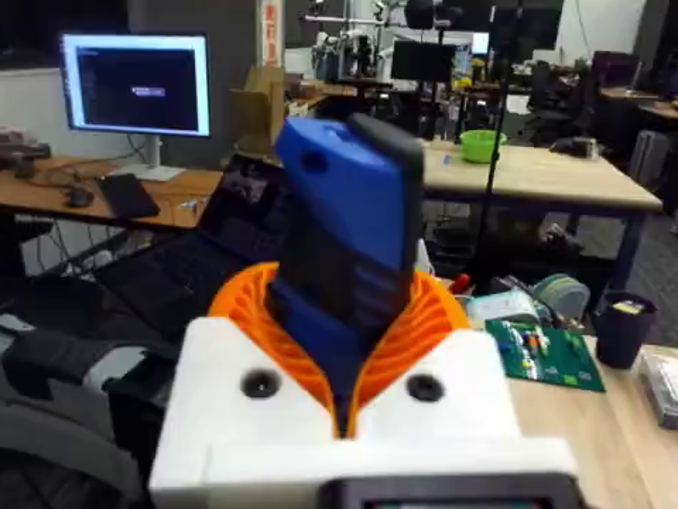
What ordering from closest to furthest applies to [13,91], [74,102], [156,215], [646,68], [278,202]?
[278,202]
[156,215]
[74,102]
[13,91]
[646,68]

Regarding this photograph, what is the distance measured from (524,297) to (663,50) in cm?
591.9

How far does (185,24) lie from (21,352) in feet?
7.636

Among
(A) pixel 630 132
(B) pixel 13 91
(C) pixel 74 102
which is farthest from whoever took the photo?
(A) pixel 630 132

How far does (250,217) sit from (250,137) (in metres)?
1.311

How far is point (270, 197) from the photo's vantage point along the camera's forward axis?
111.9cm

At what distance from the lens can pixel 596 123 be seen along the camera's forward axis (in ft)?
17.103

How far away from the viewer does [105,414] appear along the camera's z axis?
410 millimetres

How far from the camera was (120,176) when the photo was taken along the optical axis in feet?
6.445

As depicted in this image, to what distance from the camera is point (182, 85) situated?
6.071ft

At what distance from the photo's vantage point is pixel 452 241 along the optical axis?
9.886ft

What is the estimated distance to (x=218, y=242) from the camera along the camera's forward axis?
1.144m

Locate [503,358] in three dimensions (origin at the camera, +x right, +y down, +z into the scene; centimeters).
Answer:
(25.5, 16.2, 81.4)

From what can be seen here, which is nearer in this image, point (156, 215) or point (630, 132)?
point (156, 215)

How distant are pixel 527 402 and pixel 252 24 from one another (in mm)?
2269

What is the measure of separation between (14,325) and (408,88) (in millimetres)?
4443

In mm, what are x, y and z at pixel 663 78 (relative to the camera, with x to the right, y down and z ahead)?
(3313, -1804, 5343)

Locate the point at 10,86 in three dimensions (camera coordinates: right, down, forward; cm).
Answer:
(-150.5, -76.8, 231.4)

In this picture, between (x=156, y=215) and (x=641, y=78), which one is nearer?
(x=156, y=215)

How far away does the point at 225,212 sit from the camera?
45.93 inches

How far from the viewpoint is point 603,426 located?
2.259 feet

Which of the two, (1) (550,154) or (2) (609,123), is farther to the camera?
(2) (609,123)

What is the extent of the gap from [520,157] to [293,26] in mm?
3342
